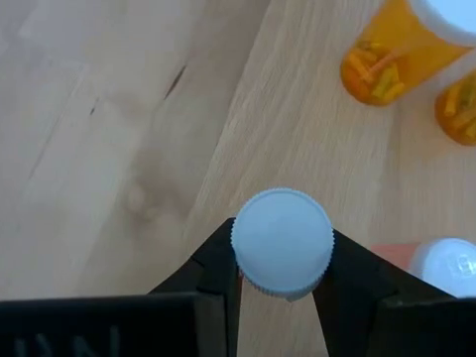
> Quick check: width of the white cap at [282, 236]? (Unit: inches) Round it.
1
